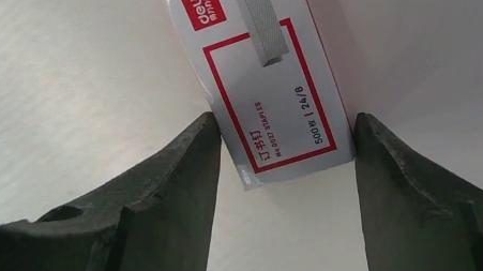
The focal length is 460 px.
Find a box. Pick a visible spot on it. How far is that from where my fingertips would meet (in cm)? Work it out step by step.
Where the fingertips would meet: pixel (287, 121), depth ≈ 14.9 cm
Box: pixel (240, 13), depth ≈ 12.9 cm
Forward = object depth − fingertip depth = 12.9 − 14.9 = -2.0 cm
Right of the fingertips ≈ -1.3 cm
Down from the fingertips ≈ -3.2 cm
Distance = √(forward² + right² + down²) = √((-2.0)² + (-1.3)² + (-3.2)²) = 4.0 cm
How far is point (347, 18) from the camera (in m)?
0.142
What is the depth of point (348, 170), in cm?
15.7
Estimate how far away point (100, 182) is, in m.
0.157
